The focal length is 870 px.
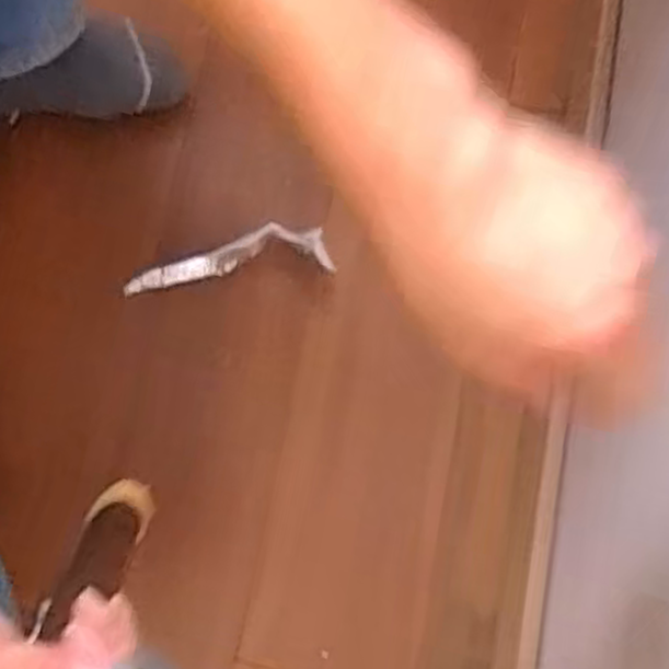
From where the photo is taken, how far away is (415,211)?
0.31 meters

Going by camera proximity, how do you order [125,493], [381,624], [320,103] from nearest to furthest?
[320,103] < [125,493] < [381,624]

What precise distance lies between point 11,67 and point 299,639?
1.483 ft

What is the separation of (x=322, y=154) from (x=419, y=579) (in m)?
0.42

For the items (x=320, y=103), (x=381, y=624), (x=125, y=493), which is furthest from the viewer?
(x=381, y=624)

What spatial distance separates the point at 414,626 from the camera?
63.8cm

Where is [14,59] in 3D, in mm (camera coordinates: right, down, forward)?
(-220, -189, 567)

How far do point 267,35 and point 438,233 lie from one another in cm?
9.2

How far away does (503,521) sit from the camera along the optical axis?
65.6cm

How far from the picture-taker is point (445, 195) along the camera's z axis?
307 mm

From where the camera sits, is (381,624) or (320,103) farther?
(381,624)

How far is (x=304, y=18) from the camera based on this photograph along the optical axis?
11.40 inches

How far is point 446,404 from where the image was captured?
2.220ft

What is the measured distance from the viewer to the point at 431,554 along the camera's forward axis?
2.155 feet

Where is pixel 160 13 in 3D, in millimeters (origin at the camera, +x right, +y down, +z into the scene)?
(-140, -259, 673)

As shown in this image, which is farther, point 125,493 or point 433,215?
point 125,493

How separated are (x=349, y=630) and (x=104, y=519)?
9.05 inches

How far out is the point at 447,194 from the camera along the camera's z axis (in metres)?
0.31

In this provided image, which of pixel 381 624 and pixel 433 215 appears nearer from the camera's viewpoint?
pixel 433 215

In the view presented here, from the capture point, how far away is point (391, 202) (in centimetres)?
31.2

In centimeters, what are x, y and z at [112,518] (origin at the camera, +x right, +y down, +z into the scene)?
(-12.6, 10.3, 49.2)

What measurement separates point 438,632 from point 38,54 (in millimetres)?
488

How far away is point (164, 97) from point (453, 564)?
0.42 m
